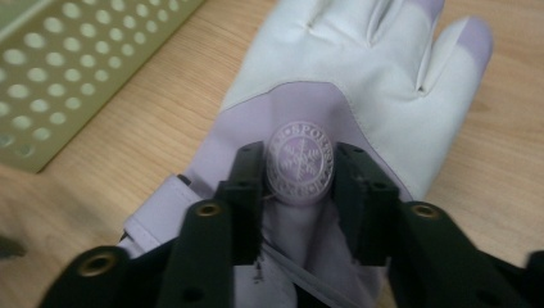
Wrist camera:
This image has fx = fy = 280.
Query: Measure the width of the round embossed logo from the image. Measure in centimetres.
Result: 2.2 cm
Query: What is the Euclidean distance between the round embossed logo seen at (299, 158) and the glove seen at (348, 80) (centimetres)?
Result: 4.2 cm
